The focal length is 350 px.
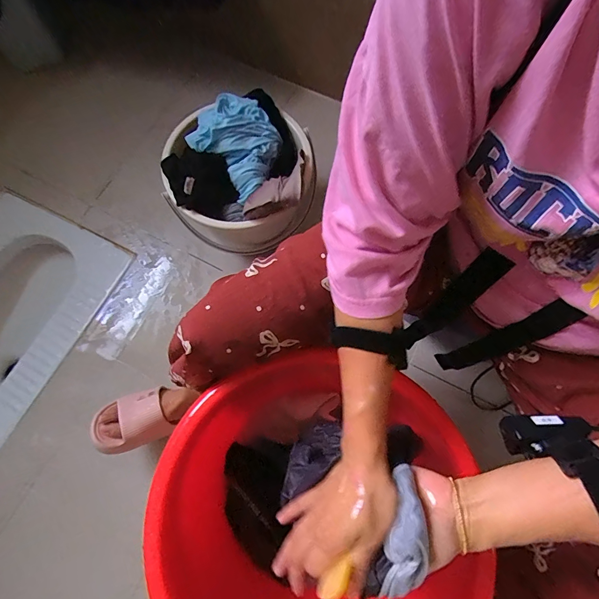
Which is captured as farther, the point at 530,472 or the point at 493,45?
the point at 530,472

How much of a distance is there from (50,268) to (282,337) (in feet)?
2.820

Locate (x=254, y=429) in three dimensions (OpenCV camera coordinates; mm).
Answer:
(-78, 223, 603)

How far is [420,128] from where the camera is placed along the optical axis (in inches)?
9.12

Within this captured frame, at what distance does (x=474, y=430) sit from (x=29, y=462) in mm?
919

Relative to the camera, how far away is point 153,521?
15.54 inches

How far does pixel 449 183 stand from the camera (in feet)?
0.847

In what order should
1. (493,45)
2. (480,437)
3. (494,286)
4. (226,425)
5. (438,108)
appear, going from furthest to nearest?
(480,437)
(226,425)
(494,286)
(438,108)
(493,45)

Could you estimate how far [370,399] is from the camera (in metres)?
0.324

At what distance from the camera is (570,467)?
0.283 meters

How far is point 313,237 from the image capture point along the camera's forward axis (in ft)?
1.370

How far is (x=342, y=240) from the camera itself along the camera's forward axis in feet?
1.078

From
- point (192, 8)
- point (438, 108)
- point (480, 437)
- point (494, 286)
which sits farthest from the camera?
point (192, 8)

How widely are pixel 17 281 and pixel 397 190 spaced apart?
1036 millimetres

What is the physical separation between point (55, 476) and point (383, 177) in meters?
0.849

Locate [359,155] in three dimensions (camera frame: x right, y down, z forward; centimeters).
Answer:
(4.7, -11.4, 27.6)

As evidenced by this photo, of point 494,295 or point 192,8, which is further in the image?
point 192,8

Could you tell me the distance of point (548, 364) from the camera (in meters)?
0.434

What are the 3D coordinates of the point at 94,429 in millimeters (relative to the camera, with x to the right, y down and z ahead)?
(-370, 234, 631)

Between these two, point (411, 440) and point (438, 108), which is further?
point (411, 440)

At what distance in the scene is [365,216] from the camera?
290mm

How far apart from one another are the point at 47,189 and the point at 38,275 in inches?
11.86

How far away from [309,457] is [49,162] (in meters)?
1.197
